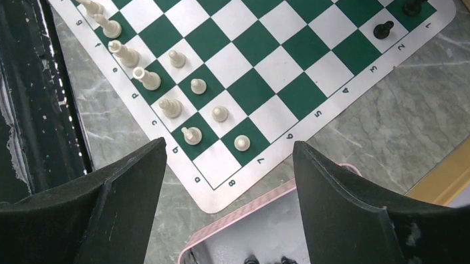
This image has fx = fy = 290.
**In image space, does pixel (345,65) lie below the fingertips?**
Nope

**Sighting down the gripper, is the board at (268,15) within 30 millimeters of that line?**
Nope

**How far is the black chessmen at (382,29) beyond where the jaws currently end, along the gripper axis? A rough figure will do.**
About 169 millimeters

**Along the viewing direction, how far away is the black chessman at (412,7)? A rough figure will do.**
About 293 millimeters

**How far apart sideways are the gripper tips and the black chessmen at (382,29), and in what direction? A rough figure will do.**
149 millimeters right

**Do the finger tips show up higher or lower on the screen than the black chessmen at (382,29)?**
Lower

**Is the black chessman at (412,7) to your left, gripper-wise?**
Nope

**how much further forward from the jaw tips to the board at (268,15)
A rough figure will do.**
About 197 millimeters

